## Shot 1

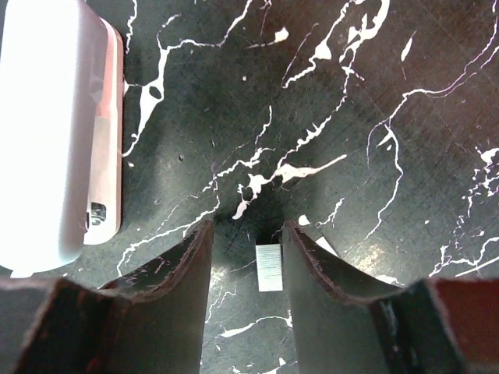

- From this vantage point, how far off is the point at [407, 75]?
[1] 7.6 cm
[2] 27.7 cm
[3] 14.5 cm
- [3]
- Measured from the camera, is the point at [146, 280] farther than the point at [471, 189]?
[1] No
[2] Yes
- [1]
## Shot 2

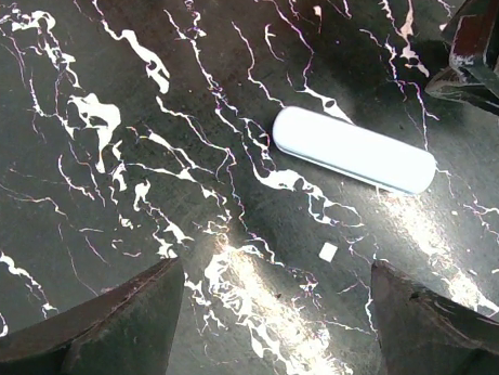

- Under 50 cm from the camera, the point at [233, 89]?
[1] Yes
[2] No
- [1]
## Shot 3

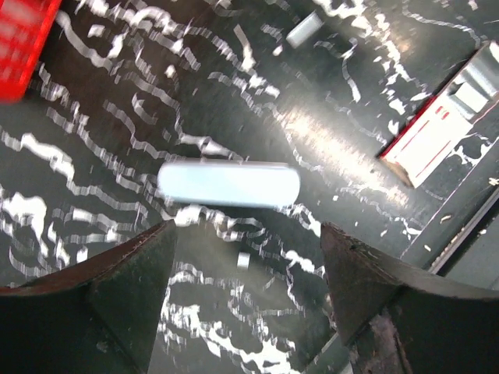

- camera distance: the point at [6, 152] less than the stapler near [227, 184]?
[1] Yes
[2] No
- [2]
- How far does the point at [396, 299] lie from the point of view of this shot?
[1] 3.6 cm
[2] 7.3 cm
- [2]
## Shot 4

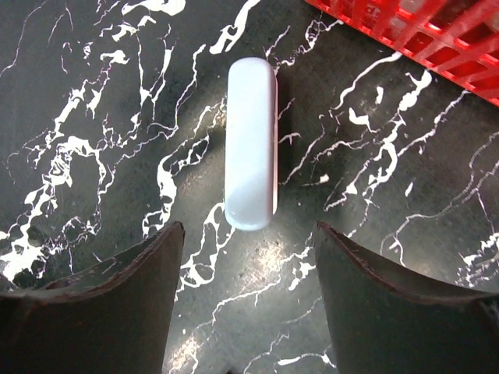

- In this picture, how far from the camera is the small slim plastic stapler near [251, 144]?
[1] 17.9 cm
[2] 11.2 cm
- [1]
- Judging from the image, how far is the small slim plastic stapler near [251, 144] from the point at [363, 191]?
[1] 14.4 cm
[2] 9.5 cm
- [2]
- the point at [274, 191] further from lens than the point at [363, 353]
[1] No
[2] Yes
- [2]
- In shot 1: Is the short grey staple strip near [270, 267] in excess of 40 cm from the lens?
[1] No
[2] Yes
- [1]
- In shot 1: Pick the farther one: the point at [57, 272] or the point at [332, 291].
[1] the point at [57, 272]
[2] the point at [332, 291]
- [1]
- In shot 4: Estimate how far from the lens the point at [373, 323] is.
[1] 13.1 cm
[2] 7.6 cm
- [2]
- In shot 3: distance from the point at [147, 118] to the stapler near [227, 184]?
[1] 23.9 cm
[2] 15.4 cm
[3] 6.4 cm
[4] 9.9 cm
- [4]
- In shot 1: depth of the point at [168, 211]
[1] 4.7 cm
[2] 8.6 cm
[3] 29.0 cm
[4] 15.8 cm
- [4]
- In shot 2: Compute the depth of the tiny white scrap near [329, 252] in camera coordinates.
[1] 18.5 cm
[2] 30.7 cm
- [2]
